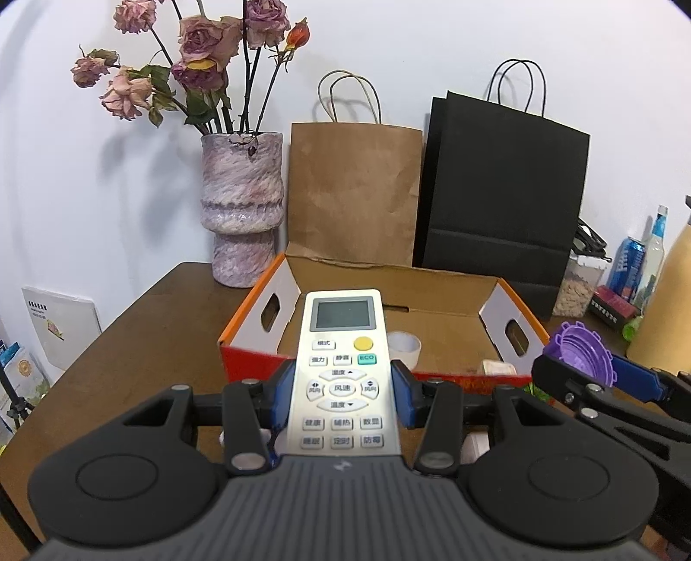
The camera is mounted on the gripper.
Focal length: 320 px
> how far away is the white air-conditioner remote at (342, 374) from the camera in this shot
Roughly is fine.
Estimated at 13 cm.
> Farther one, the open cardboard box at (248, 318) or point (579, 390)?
I think the open cardboard box at (248, 318).
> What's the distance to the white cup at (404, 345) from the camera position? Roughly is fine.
I'd say 37 cm.
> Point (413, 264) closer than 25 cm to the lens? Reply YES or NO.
NO
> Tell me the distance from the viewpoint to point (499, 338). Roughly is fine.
The camera is 40 cm from point (499, 338).
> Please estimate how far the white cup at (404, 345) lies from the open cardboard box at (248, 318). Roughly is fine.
Approximately 18 cm.
